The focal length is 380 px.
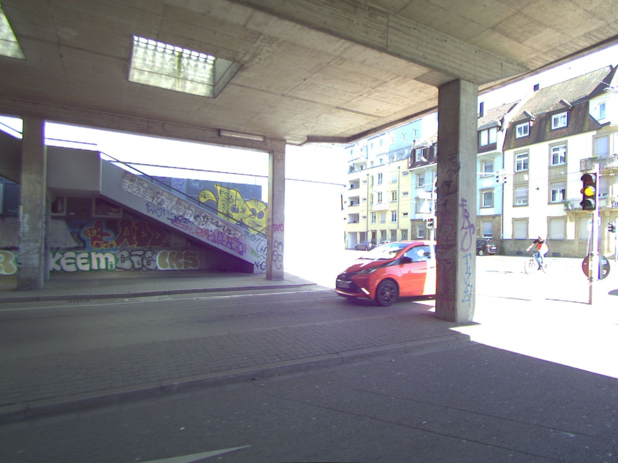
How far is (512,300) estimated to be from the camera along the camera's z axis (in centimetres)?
841

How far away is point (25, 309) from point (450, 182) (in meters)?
8.54

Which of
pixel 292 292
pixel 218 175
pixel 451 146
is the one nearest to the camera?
pixel 451 146

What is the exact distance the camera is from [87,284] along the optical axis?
11.2m

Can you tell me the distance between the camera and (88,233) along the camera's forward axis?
14135mm

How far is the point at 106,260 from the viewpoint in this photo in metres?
14.4

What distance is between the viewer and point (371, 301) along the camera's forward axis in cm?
889

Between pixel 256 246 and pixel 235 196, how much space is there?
2.78 m

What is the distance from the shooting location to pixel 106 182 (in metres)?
12.8

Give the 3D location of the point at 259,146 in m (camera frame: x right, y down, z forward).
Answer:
(-1.72, -2.85, 13.44)

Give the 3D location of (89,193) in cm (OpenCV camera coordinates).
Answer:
(-743, -125, 1323)

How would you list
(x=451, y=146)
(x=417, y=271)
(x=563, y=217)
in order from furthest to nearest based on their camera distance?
(x=563, y=217), (x=417, y=271), (x=451, y=146)

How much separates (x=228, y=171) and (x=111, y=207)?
15.4 ft

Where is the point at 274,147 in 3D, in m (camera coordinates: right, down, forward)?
(-1.23, -2.85, 13.60)

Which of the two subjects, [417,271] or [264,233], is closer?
[417,271]

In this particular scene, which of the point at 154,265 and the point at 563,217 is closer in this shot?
the point at 154,265

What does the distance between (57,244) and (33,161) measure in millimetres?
4266

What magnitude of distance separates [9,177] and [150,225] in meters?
5.04

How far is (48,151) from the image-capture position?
36.2ft

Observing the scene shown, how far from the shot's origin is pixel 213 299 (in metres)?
9.19

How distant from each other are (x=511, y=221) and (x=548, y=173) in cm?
589

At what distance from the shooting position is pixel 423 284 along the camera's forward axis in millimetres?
8890
